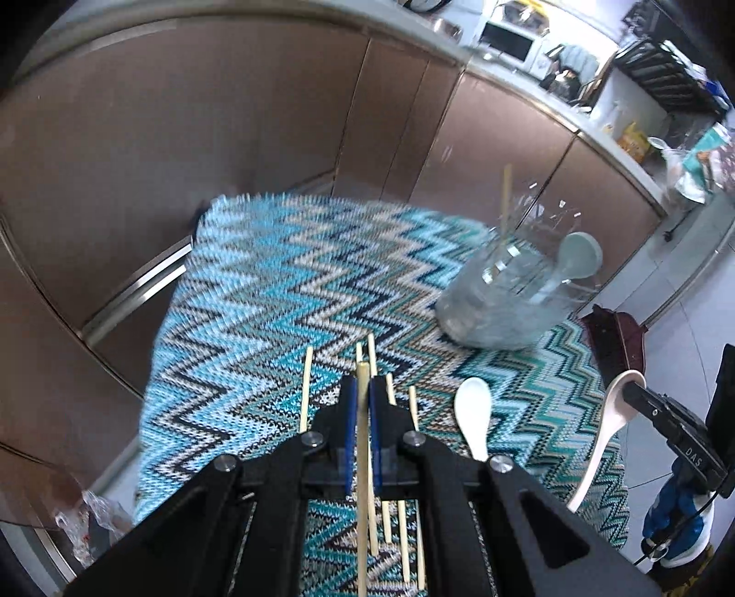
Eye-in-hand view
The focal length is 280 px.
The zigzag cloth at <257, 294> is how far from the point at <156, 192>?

18.5 centimeters

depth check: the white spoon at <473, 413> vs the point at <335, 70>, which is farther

the point at <335, 70>

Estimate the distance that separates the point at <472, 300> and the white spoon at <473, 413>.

10.9 centimeters

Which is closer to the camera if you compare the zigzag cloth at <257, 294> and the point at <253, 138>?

the zigzag cloth at <257, 294>

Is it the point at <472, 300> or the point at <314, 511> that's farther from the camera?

the point at <472, 300>

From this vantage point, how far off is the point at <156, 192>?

24.4 centimeters

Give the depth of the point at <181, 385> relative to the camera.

20.0 centimeters

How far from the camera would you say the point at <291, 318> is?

26.8 centimeters

